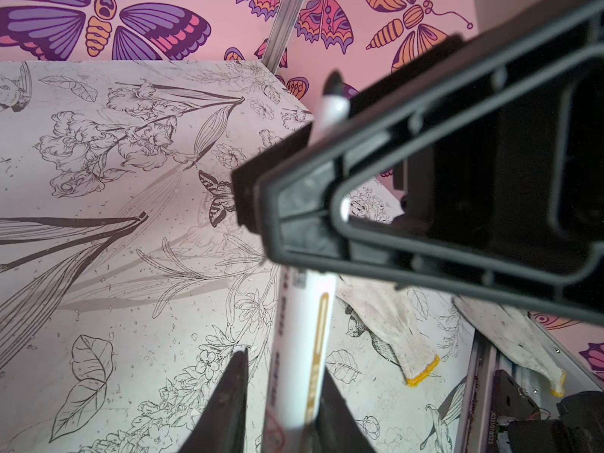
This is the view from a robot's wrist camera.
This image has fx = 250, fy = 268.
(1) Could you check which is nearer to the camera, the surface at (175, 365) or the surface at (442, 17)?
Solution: surface at (175, 365)
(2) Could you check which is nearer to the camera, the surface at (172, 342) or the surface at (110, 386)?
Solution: surface at (110, 386)
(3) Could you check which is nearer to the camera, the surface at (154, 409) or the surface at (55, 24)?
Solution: surface at (154, 409)
